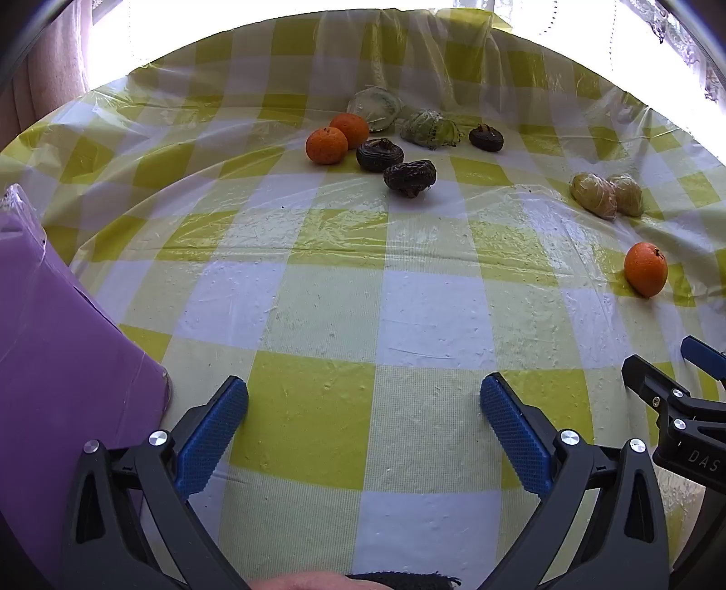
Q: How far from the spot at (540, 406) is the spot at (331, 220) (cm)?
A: Roughly 16.6 cm
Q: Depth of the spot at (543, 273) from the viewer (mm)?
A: Roughly 154 mm
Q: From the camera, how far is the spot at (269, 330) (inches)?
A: Roughly 5.2 in
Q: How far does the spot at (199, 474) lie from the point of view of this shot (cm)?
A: Roughly 6.0 cm
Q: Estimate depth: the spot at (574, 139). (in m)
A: Roughly 0.251 m
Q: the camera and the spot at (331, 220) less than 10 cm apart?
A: No
